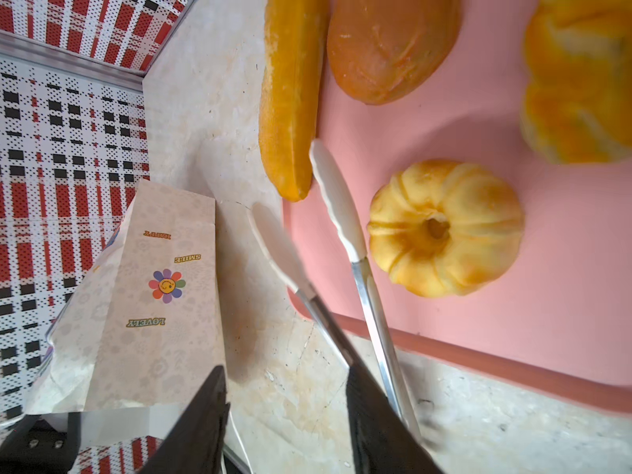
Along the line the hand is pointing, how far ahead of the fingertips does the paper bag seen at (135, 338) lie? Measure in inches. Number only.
5.2

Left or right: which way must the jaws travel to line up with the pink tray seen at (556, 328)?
right

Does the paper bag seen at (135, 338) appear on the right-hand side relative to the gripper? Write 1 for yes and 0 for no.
0

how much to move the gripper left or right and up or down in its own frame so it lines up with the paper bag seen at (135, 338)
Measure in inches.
5.8 to the left and 4.7 down

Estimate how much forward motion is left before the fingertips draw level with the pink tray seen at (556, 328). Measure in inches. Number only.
2.0

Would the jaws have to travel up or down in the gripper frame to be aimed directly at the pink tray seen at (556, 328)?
down

